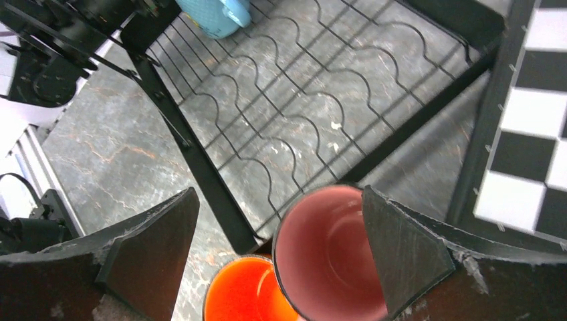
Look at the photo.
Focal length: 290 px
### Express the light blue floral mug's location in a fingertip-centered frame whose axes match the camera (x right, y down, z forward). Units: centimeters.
(-7.8, -20.2, 21.8)

